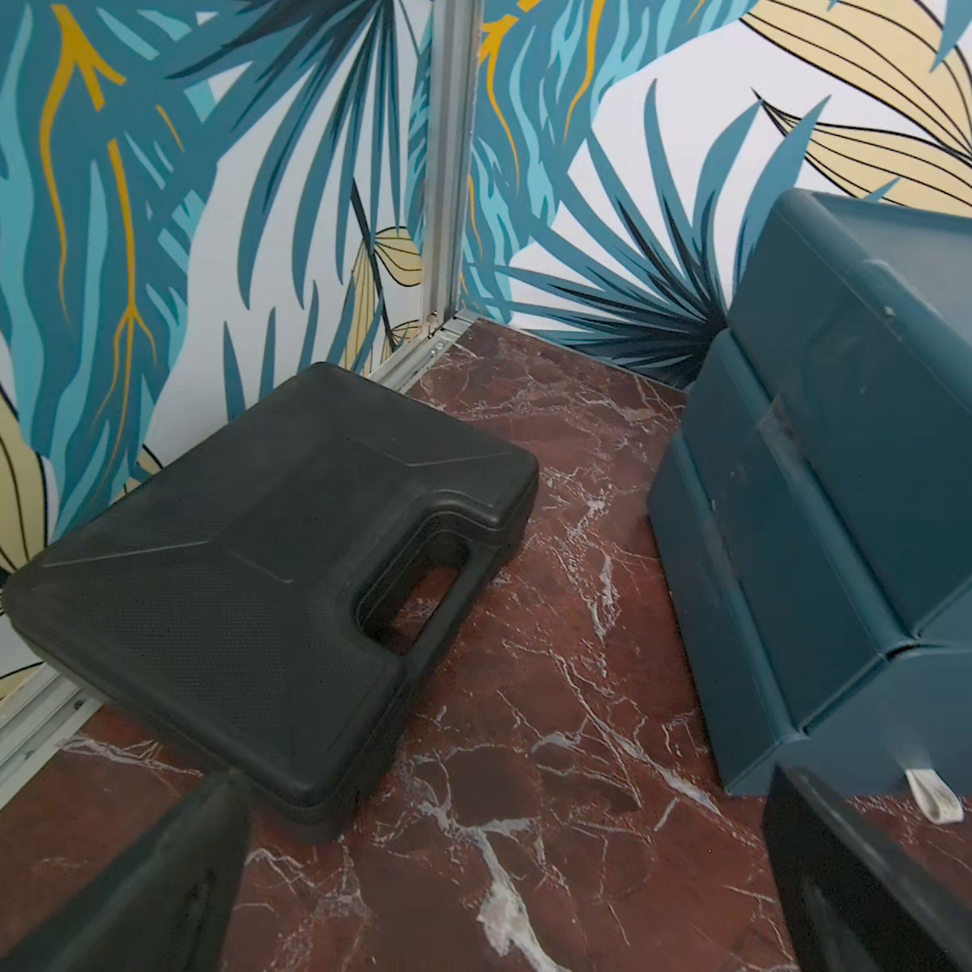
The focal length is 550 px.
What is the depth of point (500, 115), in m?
0.520
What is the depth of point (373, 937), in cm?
23.4
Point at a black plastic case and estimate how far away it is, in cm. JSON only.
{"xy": [212, 602], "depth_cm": 25.7}
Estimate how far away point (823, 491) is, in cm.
23.8
